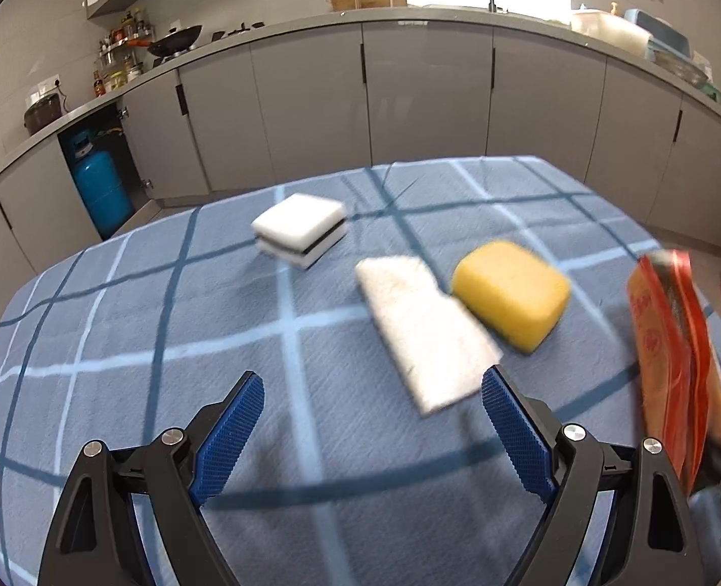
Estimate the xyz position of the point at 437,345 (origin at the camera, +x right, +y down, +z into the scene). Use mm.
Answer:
(40, 28, 161)

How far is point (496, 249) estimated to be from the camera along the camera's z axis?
0.193 metres

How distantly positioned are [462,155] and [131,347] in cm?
112.4

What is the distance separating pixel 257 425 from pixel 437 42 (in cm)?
108.7

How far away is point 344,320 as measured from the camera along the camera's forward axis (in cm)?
19.3

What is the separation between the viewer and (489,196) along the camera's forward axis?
29.2cm

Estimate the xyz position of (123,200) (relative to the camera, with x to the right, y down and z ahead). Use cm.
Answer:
(-131.0, -49.9, 129.5)

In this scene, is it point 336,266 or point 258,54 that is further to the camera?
point 258,54

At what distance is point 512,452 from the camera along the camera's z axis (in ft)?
0.263

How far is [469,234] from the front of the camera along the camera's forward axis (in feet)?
0.818

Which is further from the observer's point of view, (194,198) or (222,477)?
(194,198)

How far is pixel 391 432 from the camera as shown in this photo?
14.4cm

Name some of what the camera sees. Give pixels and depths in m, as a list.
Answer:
- white paper towel (424, 330): 0.167 m
- yellow sponge (510, 292): 0.165 m
- tablecloth (171, 321): 0.210 m

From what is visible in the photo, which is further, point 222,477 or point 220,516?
point 220,516

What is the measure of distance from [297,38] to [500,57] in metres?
0.686

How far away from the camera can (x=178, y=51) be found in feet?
3.180

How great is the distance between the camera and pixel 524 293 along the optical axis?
0.534ft

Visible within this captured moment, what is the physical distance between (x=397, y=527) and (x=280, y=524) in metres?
0.053
